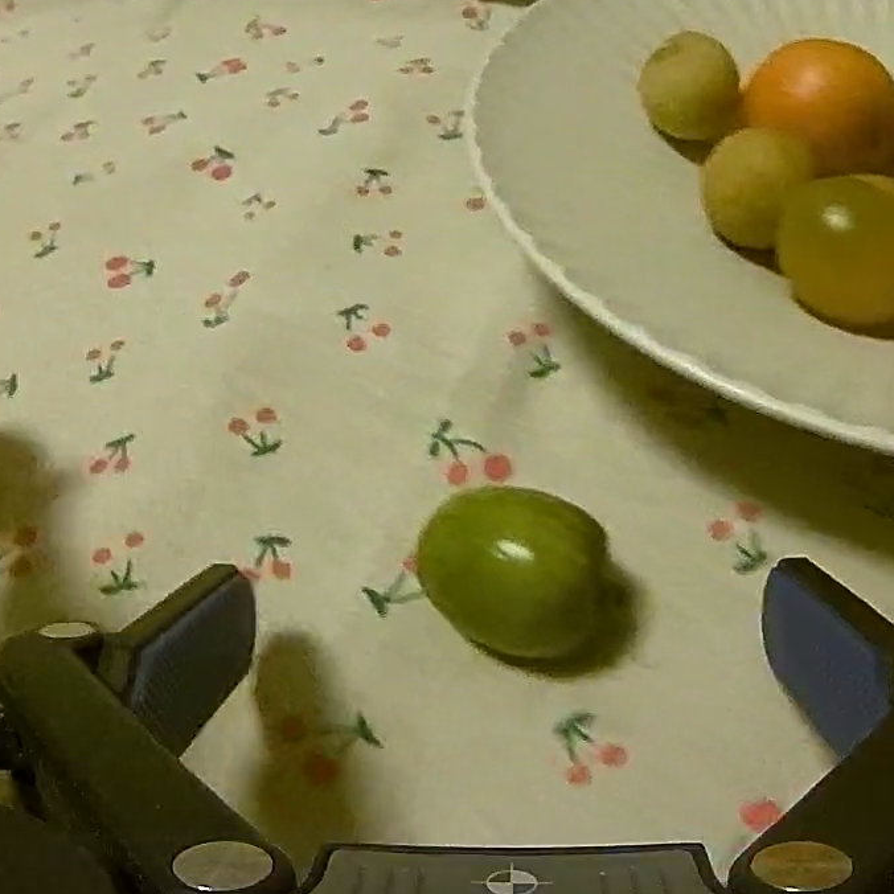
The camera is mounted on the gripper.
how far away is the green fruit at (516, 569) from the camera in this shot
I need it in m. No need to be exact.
0.15 m
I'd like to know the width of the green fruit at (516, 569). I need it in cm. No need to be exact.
3 cm
